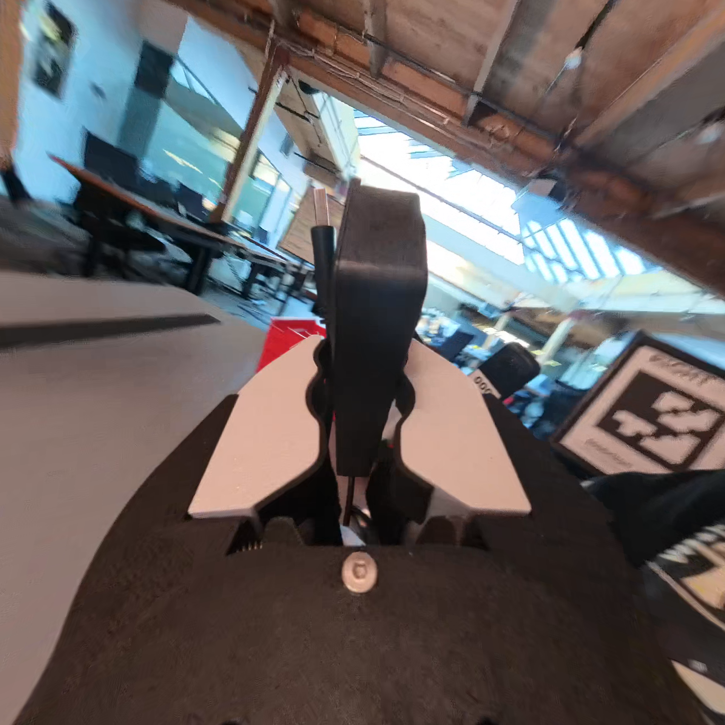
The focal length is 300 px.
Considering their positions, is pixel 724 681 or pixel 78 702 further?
pixel 724 681

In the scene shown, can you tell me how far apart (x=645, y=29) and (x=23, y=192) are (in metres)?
4.916

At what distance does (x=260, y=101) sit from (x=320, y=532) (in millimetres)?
5245

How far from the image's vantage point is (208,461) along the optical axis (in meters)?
0.072

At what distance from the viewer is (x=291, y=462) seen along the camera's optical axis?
72 mm

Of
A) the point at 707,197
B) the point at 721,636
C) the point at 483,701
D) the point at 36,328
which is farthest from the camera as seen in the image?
the point at 707,197

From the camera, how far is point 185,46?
3970 mm

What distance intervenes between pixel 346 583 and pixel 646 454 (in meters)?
0.744

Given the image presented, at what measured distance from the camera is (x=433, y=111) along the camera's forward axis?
3.666m

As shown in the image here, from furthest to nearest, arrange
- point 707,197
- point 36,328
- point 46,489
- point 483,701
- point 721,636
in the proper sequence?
point 707,197 > point 36,328 > point 721,636 > point 46,489 > point 483,701

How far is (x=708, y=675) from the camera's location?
220mm

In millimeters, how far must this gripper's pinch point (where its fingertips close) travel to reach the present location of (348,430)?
42

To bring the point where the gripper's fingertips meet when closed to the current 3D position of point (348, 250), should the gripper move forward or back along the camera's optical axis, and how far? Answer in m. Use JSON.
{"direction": "back", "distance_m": 0.069}

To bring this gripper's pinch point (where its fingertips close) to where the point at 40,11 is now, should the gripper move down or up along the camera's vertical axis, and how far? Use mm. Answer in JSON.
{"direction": "up", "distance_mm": 3467}

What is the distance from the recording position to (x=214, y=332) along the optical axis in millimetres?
607

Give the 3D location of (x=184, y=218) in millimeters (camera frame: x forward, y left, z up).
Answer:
(2359, 1384, 1117)

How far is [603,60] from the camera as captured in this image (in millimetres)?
2505

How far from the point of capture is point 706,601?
24.8 centimetres

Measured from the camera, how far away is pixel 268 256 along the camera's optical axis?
361.2cm

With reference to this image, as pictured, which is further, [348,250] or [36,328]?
[36,328]

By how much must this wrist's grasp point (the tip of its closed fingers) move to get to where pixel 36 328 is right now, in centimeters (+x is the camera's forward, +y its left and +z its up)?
(20.4, 37.2, 2.9)

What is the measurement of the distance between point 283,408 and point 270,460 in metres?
0.018

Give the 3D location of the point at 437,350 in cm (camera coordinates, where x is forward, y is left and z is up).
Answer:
(257.1, -63.0, 10.1)

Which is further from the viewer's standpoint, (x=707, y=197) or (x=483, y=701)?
(x=707, y=197)

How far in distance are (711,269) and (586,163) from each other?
1.997 m

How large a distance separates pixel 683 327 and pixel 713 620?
689.2cm

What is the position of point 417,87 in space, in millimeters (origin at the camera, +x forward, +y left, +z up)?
(3694, -672, 3345)
